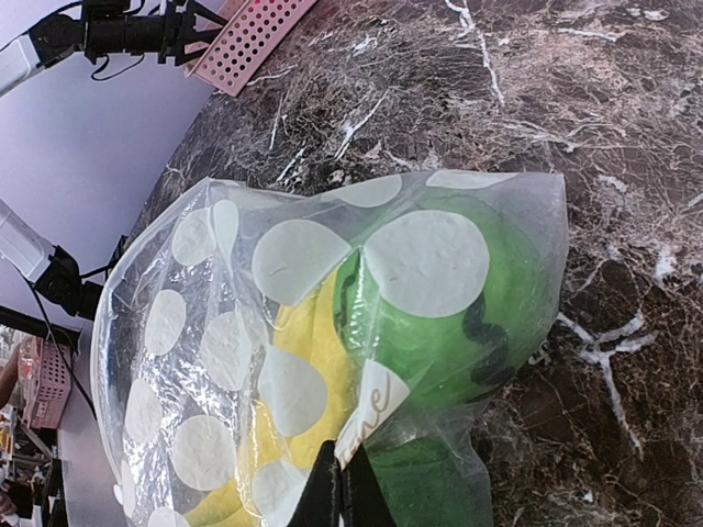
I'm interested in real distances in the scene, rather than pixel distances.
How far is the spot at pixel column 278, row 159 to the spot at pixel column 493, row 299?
299 millimetres.
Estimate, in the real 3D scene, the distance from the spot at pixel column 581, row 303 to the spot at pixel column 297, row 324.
120 millimetres.
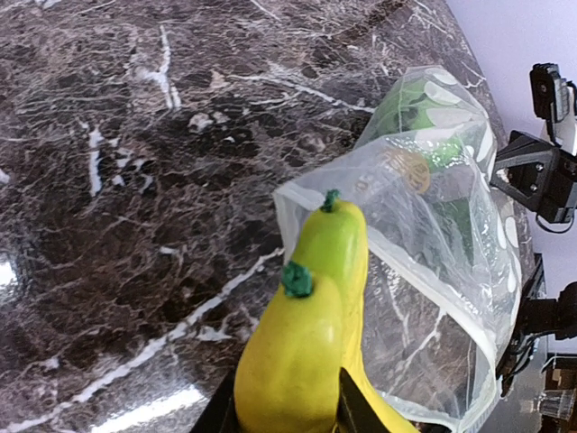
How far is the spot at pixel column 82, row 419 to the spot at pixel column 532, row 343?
644 millimetres.
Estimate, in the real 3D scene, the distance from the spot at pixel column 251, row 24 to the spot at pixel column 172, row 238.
181 millimetres.
